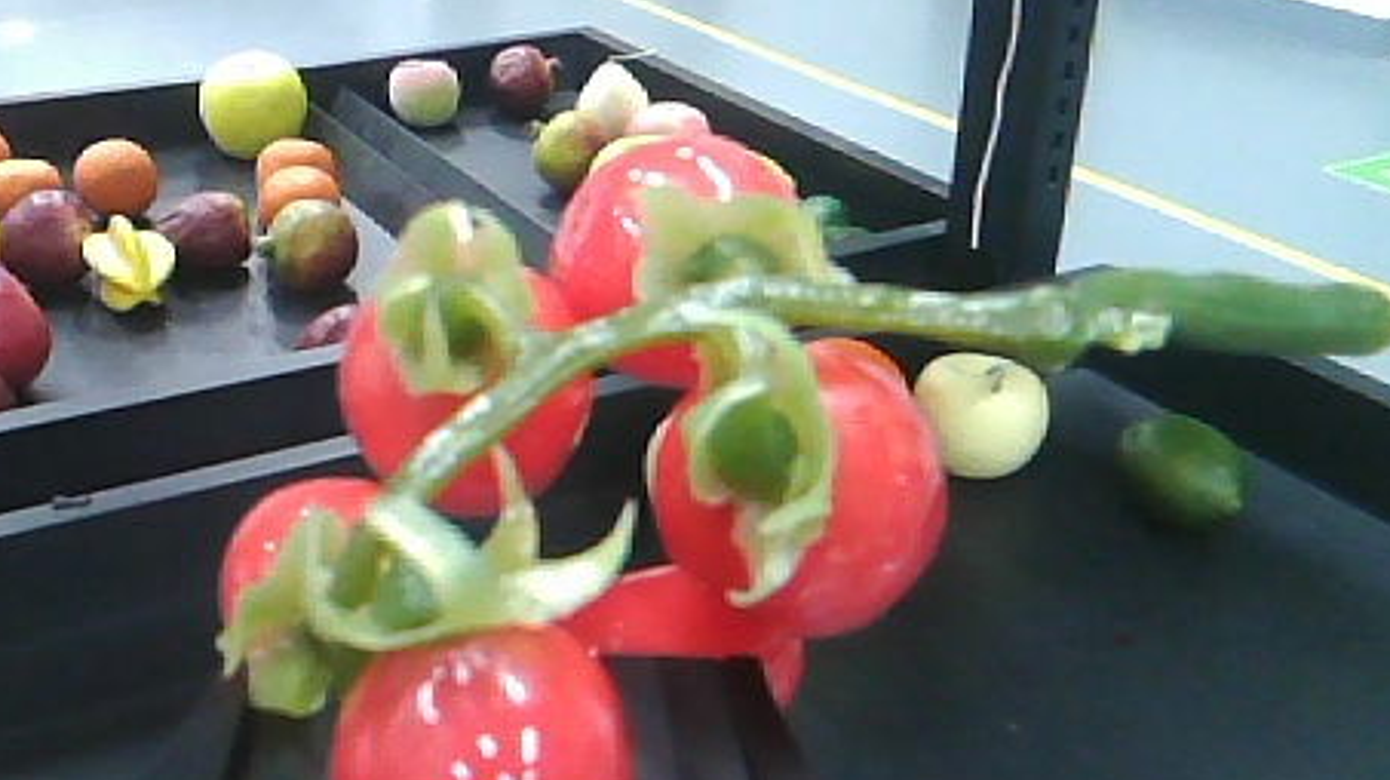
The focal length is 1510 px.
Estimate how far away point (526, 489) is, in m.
0.123
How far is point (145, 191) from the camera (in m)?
1.428
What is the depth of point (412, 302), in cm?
11.9
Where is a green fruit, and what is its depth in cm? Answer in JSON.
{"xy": [1182, 468], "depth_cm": 90.2}
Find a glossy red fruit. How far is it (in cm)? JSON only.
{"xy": [480, 769], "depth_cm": 8.9}
